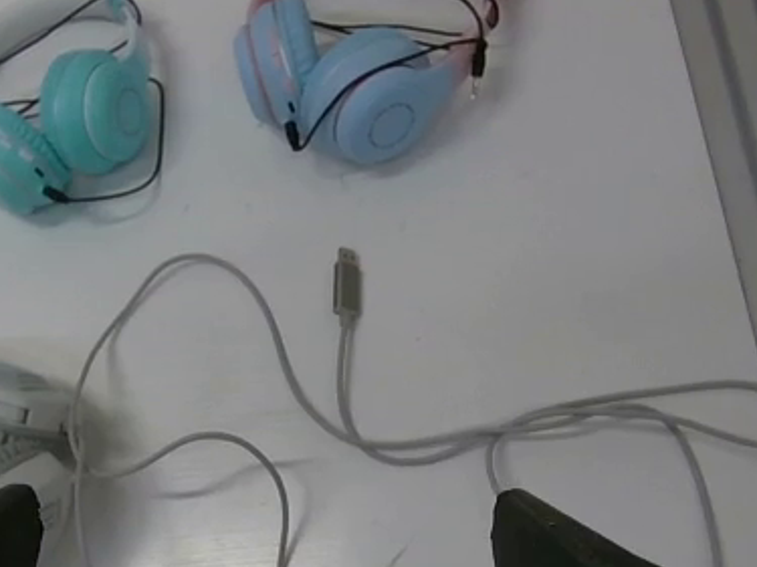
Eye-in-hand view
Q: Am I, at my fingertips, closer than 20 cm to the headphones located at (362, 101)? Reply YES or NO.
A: NO
